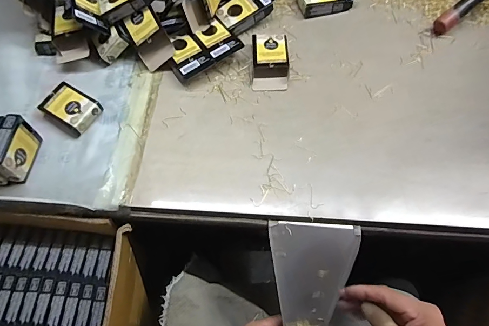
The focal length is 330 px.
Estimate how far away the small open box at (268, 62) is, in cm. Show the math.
Opposite edges: (271, 35), (270, 91)
Physical size ≈ 8.8 cm
Apparent size = √((271 - 270)² + (91 - 35)²) = 56 px
Distance = focal length × physical size / apparent size = 330 × 8.8 / 56 = 51.9 cm
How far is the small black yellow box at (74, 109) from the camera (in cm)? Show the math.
Opposite edges: (50, 92), (92, 123)
Physical size ≈ 7.6 cm
Apparent size = √((92 - 50)² + (123 - 92)²) = 52 px
Distance = focal length × physical size / apparent size = 330 × 7.6 / 52 = 48.2 cm
